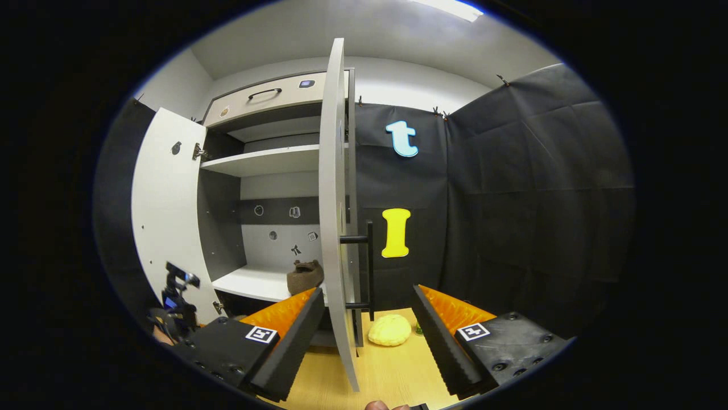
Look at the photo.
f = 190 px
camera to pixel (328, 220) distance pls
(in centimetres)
16
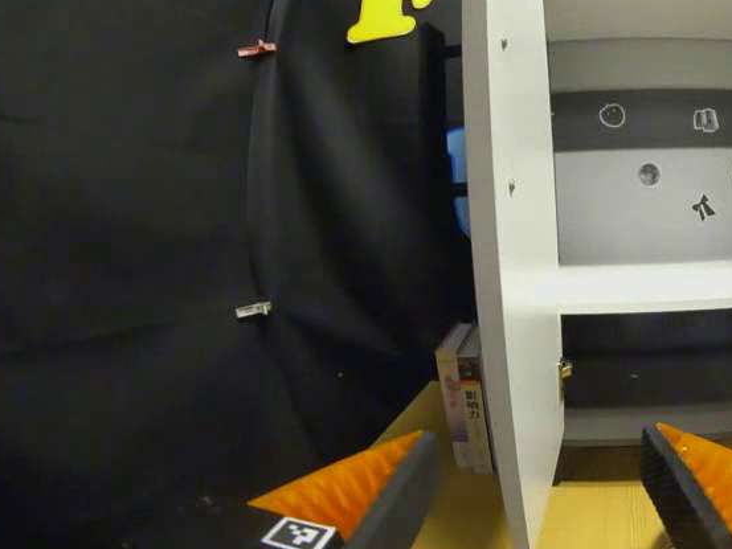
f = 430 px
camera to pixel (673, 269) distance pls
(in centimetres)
49
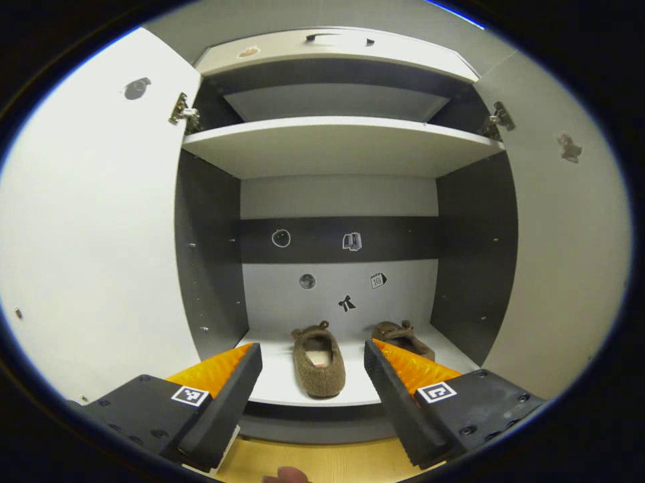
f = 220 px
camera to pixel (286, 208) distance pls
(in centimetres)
50
